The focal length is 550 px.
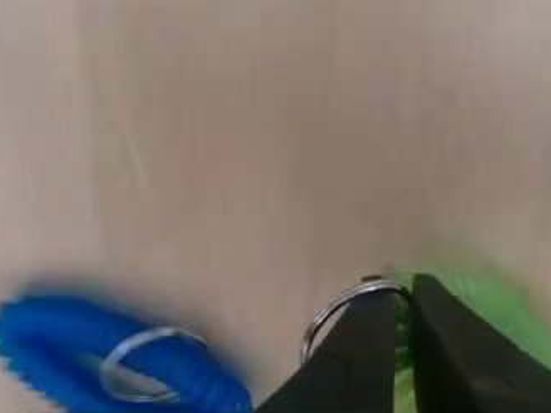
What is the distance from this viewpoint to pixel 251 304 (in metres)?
0.124

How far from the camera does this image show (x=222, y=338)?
128 mm

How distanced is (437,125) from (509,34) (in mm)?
21

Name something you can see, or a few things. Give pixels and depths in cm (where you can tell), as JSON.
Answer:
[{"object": "green keychain", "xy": [516, 323]}, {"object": "blue keychain", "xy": [115, 360], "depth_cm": 12.6}]

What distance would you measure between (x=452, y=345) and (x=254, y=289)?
0.189ft

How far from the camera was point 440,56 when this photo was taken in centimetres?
9.9

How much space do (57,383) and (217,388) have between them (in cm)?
3.5

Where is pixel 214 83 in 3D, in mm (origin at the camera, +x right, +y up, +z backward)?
(-11, 23, -106)

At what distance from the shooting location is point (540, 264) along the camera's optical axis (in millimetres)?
113

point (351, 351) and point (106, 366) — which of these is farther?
point (106, 366)

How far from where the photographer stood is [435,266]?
0.115 metres

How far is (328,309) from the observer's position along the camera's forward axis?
12.1 centimetres

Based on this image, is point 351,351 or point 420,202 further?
point 420,202

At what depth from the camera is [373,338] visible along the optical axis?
76 mm

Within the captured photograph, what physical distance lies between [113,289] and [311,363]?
6.9 cm

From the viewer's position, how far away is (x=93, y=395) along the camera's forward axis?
127 mm

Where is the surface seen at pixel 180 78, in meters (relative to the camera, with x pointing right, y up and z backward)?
(-0.017, 0.024, -0.107)

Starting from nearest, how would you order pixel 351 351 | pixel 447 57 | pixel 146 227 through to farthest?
pixel 351 351 < pixel 447 57 < pixel 146 227
